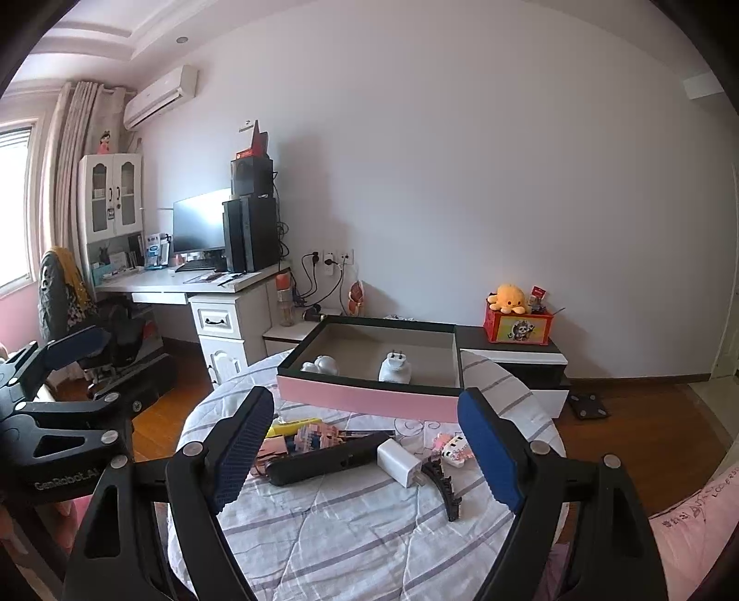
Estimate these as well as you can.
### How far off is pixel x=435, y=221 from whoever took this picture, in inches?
Approx. 52.5 inches.

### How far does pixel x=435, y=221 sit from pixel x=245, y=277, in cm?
Approx. 94.9 centimeters.

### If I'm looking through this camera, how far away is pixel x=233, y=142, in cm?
Approx. 139.9 centimeters.

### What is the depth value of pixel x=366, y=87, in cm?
Approx. 115.4 centimeters.

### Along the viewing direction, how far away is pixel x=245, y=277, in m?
Approx. 1.203 meters.

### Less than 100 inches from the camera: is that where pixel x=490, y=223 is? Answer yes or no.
Yes.

